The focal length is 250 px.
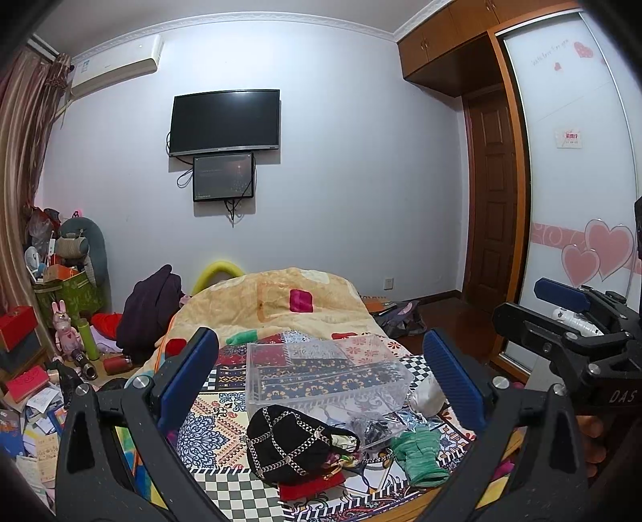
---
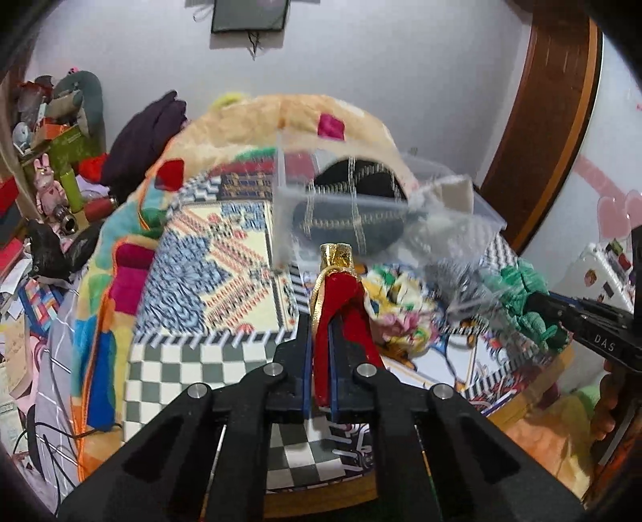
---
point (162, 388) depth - 4.7 in
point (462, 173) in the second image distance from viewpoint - 75.3 in
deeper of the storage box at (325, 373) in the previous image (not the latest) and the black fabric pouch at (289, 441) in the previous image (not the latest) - The storage box
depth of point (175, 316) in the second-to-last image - 30.5 in
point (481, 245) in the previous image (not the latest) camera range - 75.0 in
